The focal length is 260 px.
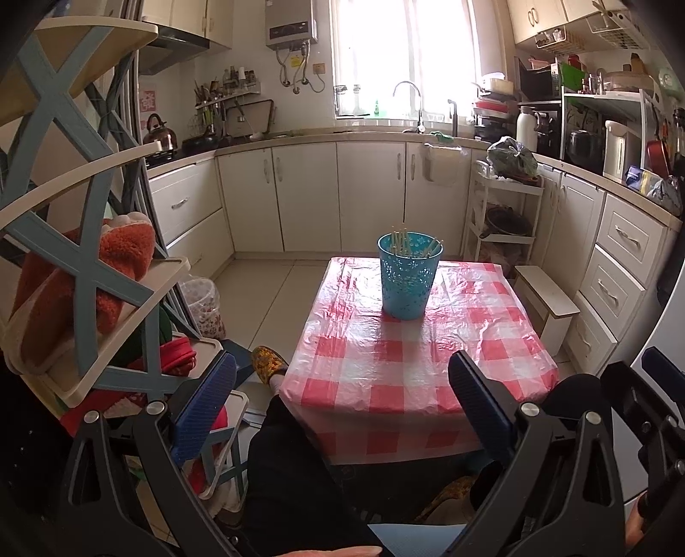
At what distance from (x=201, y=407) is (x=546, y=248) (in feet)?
4.939

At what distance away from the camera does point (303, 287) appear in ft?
4.814

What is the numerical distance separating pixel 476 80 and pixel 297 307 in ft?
6.816

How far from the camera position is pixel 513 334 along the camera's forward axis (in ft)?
1.586

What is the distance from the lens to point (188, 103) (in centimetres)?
148.3

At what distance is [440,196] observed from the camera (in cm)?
136.1

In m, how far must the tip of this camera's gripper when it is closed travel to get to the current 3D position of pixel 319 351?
0.379

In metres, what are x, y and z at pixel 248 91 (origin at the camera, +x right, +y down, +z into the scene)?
(-0.673, -1.367, 1.481)

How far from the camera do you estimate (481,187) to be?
1.151m

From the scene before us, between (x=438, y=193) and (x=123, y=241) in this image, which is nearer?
(x=123, y=241)

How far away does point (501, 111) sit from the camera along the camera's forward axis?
45.85 inches

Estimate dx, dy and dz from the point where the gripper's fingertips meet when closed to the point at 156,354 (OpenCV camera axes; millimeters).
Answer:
(-220, 57, 119)

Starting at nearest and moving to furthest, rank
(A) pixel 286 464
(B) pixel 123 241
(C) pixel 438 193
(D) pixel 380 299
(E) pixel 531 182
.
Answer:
(B) pixel 123 241 < (A) pixel 286 464 < (D) pixel 380 299 < (E) pixel 531 182 < (C) pixel 438 193

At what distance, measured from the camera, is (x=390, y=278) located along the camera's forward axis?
52.7 cm

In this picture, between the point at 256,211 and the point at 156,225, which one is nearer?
the point at 156,225

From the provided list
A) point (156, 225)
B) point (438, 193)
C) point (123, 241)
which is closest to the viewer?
point (123, 241)

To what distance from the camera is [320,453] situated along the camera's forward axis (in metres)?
0.408

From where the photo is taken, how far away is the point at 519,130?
1109 millimetres

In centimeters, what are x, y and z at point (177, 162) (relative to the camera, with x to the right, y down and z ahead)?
(-82.2, -58.2, 104.5)

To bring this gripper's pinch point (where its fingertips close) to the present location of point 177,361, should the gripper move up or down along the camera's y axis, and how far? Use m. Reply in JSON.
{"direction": "down", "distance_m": 0.075}

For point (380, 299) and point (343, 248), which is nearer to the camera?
point (380, 299)

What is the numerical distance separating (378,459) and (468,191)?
1.396 metres

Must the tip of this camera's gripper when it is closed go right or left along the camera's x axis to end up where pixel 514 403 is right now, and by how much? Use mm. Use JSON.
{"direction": "right", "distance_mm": 61}

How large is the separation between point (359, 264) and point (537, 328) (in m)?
0.969

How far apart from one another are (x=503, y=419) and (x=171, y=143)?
69.80 inches

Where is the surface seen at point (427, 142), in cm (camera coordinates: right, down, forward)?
(45.9, -71.6, 120.3)

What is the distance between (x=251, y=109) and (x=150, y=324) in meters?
1.958
